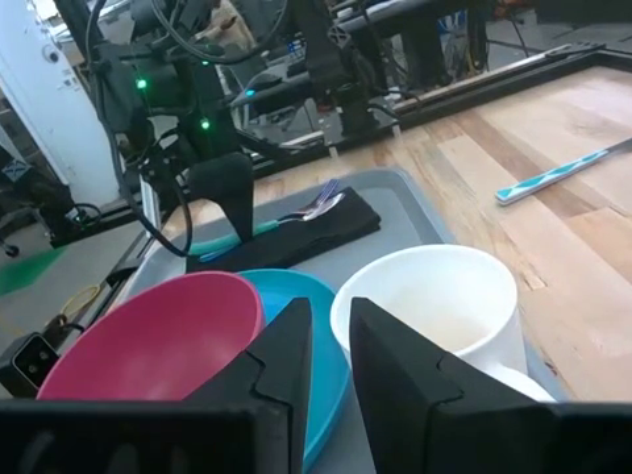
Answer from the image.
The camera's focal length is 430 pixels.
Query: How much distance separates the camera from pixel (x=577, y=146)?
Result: 48.9 cm
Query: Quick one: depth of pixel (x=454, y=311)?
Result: 24.3 cm
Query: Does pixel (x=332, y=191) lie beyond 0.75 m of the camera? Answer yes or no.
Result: no
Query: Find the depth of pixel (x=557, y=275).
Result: 33.1 cm
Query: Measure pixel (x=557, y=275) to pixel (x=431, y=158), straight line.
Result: 29.2 cm
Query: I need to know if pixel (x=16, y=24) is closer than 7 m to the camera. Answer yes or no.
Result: yes
